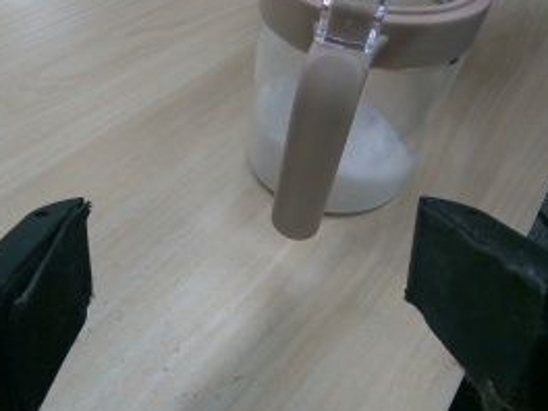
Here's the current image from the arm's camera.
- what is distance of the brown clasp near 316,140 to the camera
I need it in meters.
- I'd estimate 0.138 m.
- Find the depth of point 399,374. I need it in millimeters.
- 164 mm, roughly.
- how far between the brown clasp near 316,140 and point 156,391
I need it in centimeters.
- That's roughly 9.7 cm.
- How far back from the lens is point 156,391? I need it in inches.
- Looks like 5.8 in.
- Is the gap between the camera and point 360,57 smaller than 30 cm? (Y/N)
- Y
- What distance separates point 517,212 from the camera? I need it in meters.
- The depth is 0.224 m.
